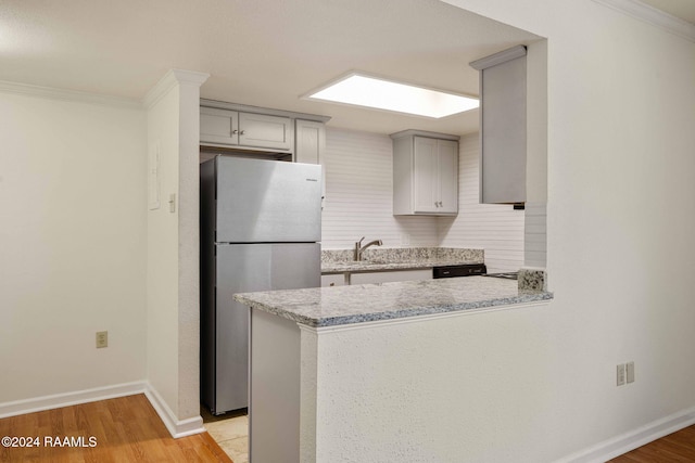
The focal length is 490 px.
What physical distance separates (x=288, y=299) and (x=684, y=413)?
2.66 metres

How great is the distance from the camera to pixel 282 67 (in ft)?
9.75

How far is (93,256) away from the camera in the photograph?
11.8 ft

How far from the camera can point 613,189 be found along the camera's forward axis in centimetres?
268

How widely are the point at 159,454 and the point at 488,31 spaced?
9.24ft

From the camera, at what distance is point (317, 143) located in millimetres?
4184

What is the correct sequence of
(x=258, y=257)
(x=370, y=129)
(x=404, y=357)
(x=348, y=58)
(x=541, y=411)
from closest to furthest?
1. (x=404, y=357)
2. (x=541, y=411)
3. (x=348, y=58)
4. (x=258, y=257)
5. (x=370, y=129)

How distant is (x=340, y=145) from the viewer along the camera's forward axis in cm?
479

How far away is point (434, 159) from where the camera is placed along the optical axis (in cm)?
504

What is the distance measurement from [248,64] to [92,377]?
8.24 ft

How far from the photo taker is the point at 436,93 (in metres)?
4.26

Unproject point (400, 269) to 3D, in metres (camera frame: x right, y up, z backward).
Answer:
(0.46, -0.33, -4.33)

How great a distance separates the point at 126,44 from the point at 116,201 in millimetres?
1426

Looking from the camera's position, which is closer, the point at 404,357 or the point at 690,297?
the point at 404,357

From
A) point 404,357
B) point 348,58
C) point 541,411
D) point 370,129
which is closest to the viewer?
point 404,357

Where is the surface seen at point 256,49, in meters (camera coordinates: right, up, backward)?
(-0.49, 0.99, -2.67)

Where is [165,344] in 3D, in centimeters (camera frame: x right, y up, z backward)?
(-124, -77, -334)

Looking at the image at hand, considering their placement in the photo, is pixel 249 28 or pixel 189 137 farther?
pixel 189 137

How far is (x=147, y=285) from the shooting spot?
3.77 meters

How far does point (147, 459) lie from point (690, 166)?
144 inches

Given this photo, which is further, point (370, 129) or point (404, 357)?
point (370, 129)

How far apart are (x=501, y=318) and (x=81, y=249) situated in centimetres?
295

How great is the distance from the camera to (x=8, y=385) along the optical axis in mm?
3289
